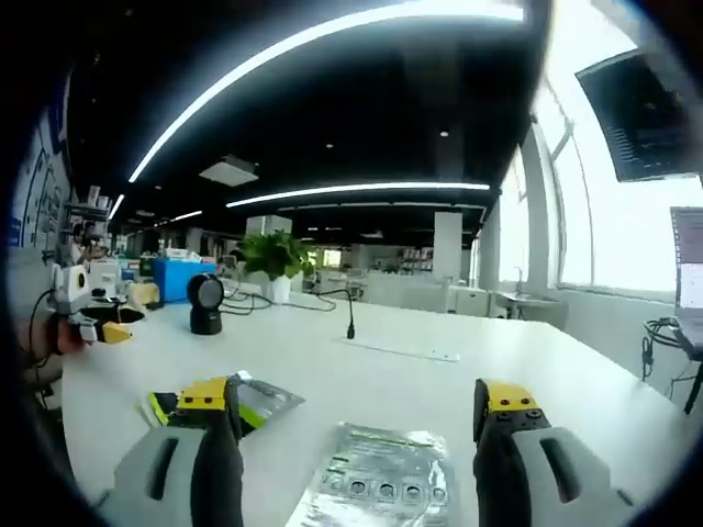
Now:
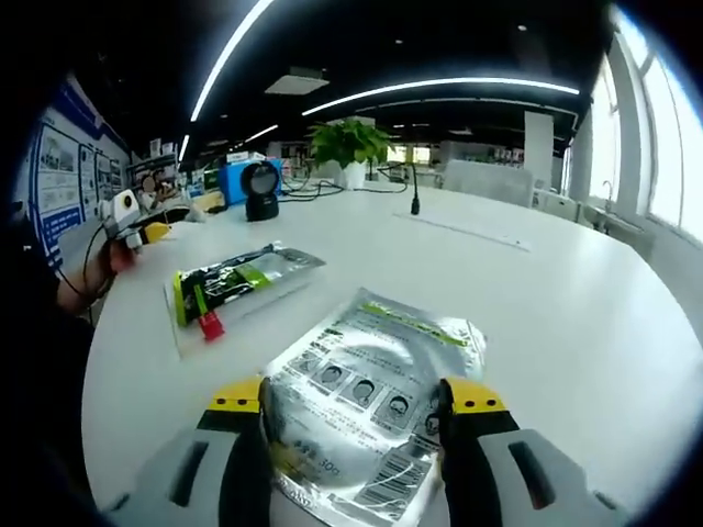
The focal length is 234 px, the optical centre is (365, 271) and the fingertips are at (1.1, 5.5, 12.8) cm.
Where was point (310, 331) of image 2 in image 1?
[320, 461]
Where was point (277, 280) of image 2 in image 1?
[269, 418]
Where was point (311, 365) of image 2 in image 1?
[338, 484]
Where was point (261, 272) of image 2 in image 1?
[253, 409]
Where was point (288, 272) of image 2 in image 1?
[276, 410]
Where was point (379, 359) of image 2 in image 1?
[385, 469]
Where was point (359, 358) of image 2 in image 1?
[370, 472]
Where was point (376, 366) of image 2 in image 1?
[386, 474]
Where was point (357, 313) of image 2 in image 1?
[349, 442]
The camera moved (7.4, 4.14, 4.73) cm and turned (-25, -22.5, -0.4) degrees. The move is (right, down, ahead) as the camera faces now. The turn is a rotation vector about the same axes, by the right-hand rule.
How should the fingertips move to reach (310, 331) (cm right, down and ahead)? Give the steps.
Match in image 1: (320, 461)
Lens distortion: too large to triangulate
Depth ~ 16.6 cm
Right of the camera ~ -4.1 cm
Down from the camera ~ 4.4 cm
Offset = (right, down, depth) - fingertips = (-4.1, 4.4, 16.6) - (1.1, 5.5, 12.8) = (-5.2, -1.1, 3.8) cm
Would the fingertips close on that exact spot? no
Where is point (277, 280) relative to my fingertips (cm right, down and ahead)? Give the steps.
Match in image 1: (269, 418)
Lens distortion: too large to triangulate
Depth ~ 20.8 cm
Right of the camera ~ -8.2 cm
Down from the camera ~ 0.8 cm
Offset = (right, down, depth) - fingertips = (-8.2, 0.8, 20.8) - (1.1, 5.5, 12.8) = (-9.3, -4.7, 8.0) cm
Would the fingertips close on that exact spot? no
